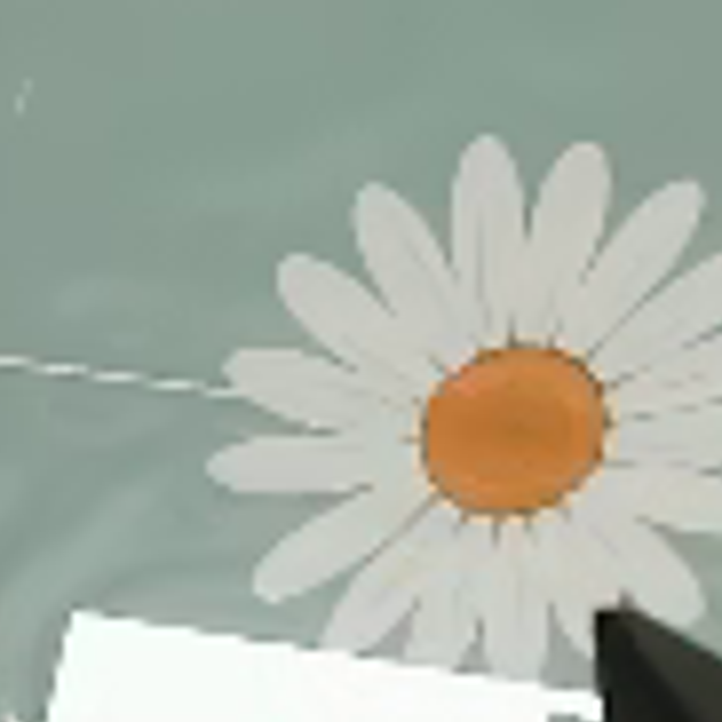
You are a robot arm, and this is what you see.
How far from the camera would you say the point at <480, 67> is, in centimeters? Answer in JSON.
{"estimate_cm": 33.7}

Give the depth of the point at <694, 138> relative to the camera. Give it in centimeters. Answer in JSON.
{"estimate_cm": 35.1}

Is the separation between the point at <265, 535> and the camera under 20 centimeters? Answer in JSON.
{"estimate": false}

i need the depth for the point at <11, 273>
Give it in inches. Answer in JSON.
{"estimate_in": 13.2}

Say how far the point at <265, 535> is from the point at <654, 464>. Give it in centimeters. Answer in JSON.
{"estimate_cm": 8.1}

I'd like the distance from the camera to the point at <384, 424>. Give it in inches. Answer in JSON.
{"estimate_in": 14.3}

